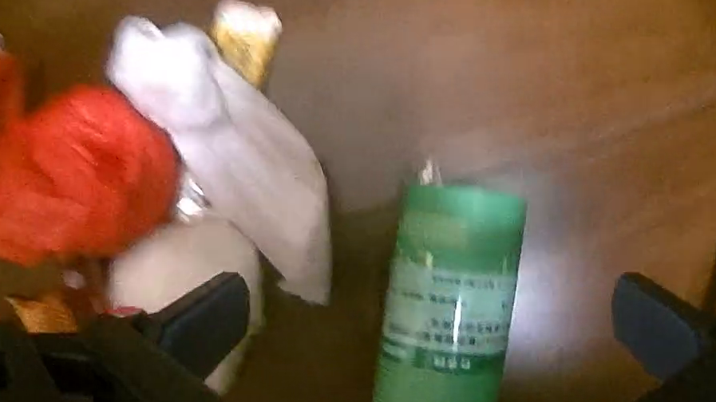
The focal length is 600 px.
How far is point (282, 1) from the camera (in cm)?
26.3
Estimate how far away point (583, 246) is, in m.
0.262
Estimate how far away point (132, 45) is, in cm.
21.5
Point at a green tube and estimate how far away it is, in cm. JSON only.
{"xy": [443, 316], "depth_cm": 19.7}
